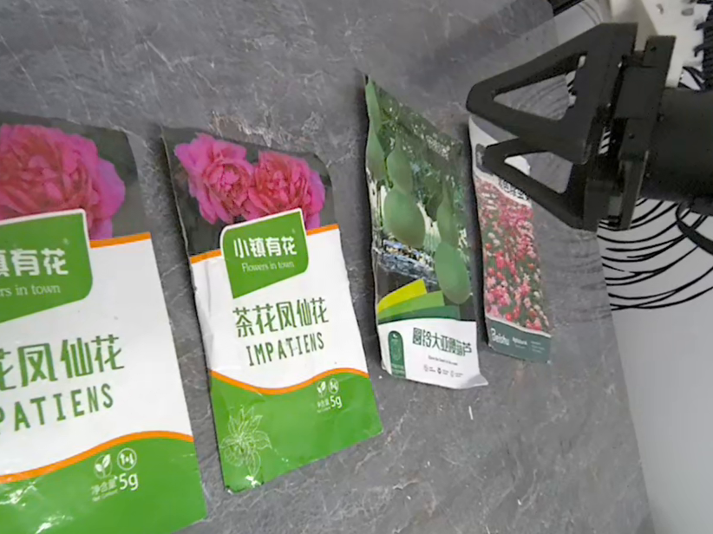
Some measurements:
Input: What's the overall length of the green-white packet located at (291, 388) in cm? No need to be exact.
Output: 14 centimeters.
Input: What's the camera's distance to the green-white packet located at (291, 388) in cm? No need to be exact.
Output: 27 centimeters.
